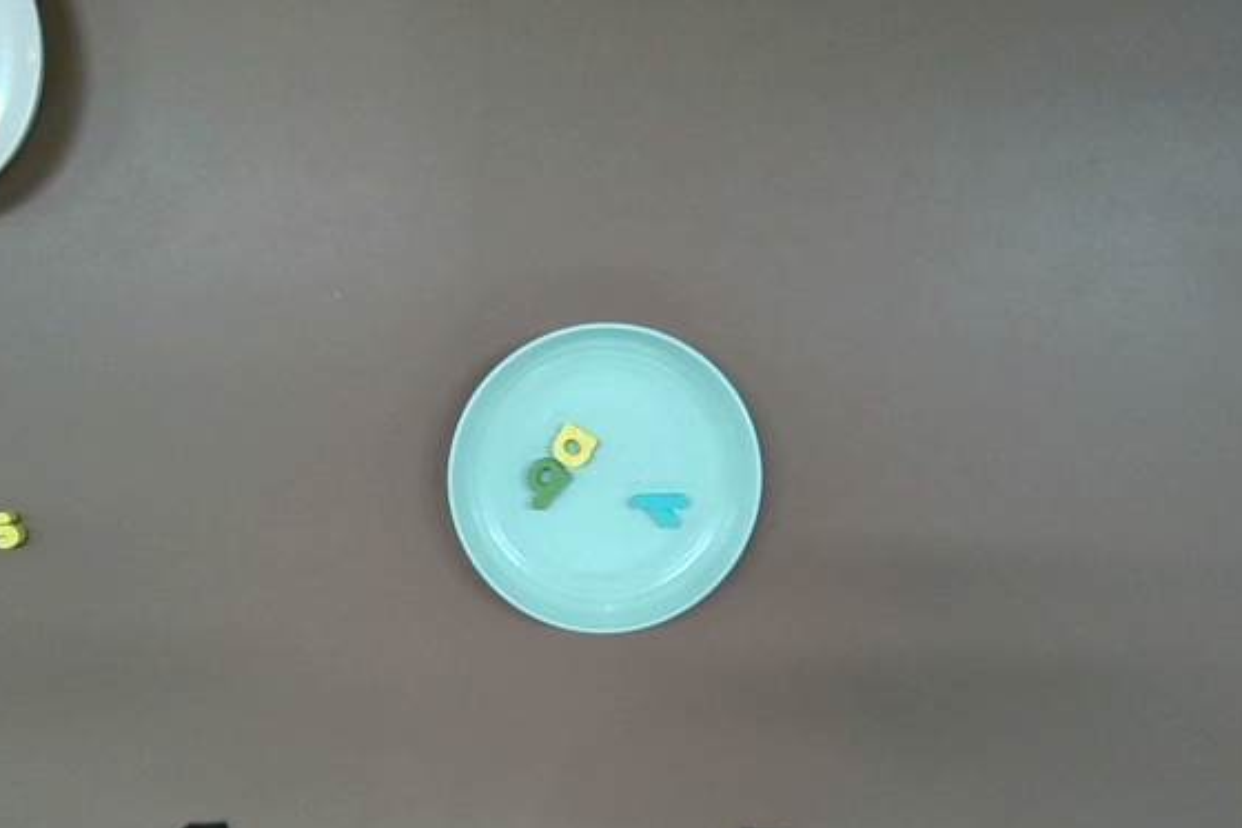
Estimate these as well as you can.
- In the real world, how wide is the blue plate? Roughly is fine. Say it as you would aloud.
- One hundred ninety-eight millimetres.
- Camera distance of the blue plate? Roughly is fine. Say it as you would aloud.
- Five hundred seventy-six millimetres.
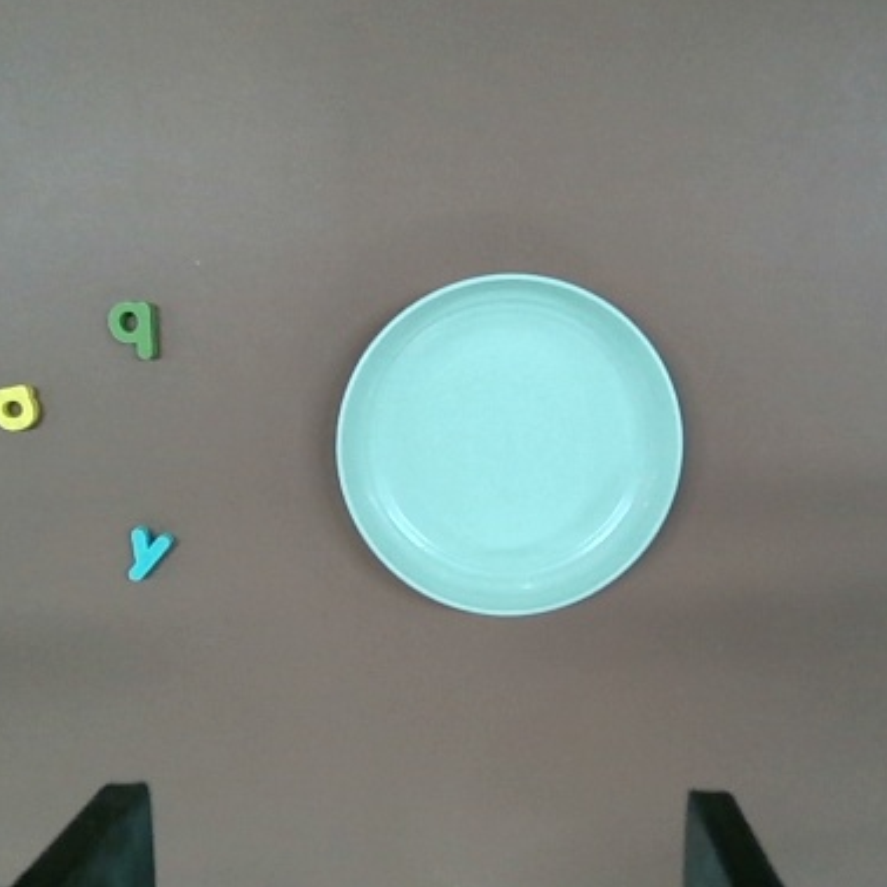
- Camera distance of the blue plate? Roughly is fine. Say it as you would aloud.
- Five hundred forty-two millimetres.
